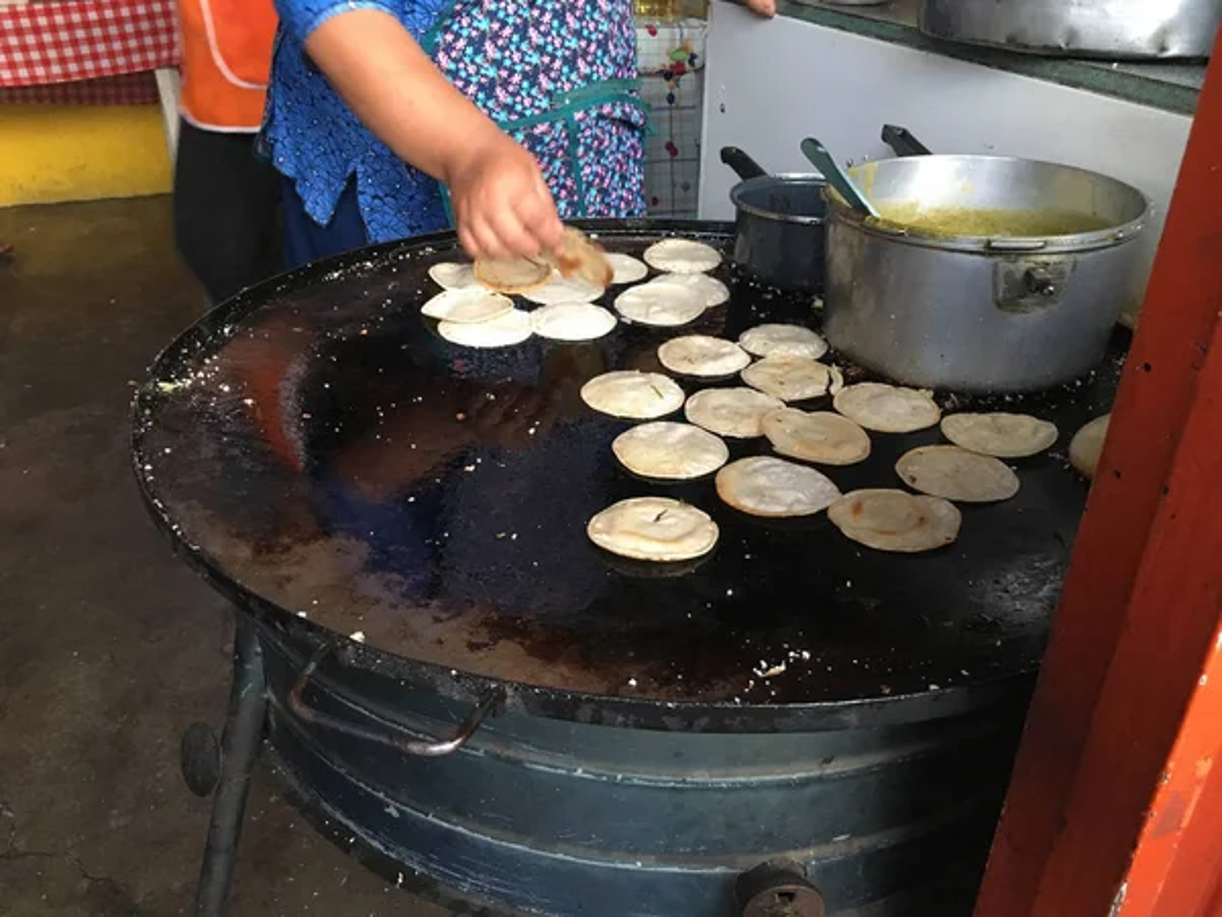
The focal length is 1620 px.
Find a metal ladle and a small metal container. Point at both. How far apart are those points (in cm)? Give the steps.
Metal ladle: at (836, 176), depth ≈ 165.2 cm
Small metal container: at (978, 278), depth ≈ 154.4 cm
Gap in the image plane ≈ 16.8 cm
Depth gap = 165.2 − 154.4 = 10.8 cm
Total distance = √(gap in the image plane² + depth gap²) = √(16.8² + 10.8²) = 20.0 cm
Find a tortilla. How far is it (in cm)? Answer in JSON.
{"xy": [897, 520], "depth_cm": 146.7}
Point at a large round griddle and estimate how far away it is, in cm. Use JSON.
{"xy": [502, 516], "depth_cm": 148.7}
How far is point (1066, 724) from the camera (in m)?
1.17
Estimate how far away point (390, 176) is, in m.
2.10
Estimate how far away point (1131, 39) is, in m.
1.74
